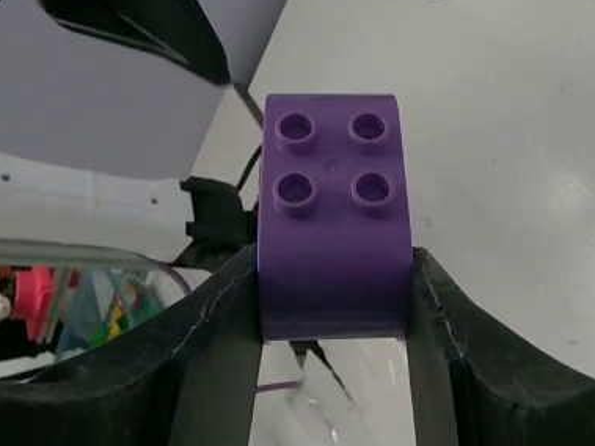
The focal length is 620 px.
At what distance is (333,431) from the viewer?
2.028ft

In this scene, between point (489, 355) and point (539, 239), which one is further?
point (539, 239)

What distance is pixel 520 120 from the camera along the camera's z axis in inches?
17.66

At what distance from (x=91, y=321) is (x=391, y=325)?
1.053 metres

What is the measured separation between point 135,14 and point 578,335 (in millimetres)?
345

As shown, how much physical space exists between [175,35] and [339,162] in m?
0.069

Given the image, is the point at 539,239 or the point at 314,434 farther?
the point at 314,434

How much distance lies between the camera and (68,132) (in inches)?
32.41

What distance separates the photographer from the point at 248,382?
123mm

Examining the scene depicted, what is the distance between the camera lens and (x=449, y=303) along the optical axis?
101mm

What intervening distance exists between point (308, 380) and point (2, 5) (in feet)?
1.740

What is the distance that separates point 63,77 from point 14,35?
74 millimetres

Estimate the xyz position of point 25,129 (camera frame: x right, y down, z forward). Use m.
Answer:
(-0.340, -0.119, 0.801)

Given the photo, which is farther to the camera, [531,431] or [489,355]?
[489,355]

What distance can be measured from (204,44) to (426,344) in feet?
0.354

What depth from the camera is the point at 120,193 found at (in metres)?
0.543

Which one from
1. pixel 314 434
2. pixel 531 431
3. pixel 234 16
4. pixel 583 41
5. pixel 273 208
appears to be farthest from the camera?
pixel 234 16

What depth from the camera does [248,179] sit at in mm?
794

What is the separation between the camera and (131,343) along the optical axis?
0.090 meters

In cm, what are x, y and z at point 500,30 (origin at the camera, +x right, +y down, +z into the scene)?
(16.2, -15.4, 47.1)

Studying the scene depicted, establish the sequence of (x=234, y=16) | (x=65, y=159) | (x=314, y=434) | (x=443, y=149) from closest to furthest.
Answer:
1. (x=443, y=149)
2. (x=314, y=434)
3. (x=234, y=16)
4. (x=65, y=159)

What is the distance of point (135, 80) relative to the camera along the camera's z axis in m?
0.812

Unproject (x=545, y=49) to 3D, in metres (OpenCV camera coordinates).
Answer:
(0.184, -0.129, 0.434)
